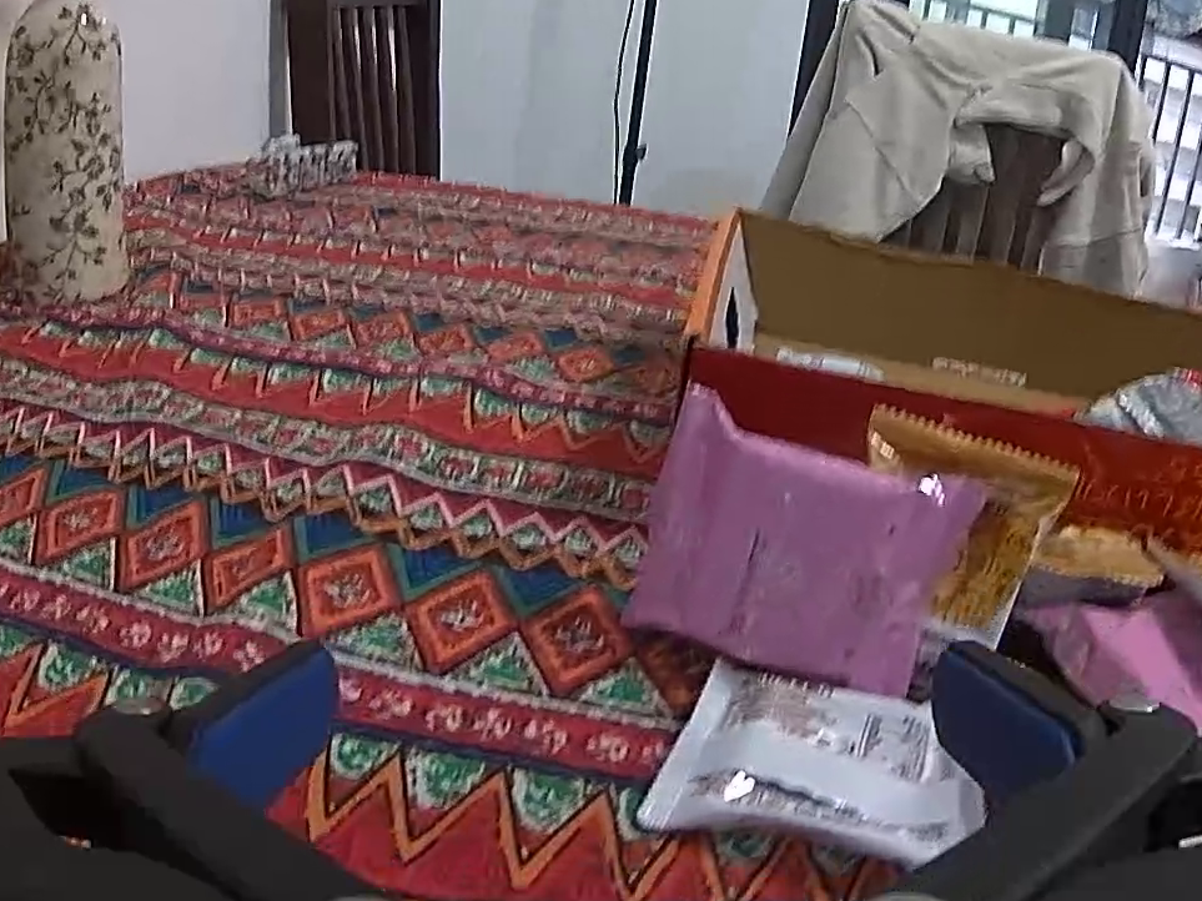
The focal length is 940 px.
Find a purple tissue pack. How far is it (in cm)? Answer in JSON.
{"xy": [794, 560], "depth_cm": 24.8}
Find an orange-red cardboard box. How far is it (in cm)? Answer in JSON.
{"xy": [995, 363], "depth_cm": 52.4}
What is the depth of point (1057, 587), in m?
0.262
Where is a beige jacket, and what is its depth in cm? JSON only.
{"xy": [898, 110], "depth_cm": 122.4}
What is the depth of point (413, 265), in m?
0.576
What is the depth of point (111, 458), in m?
0.326
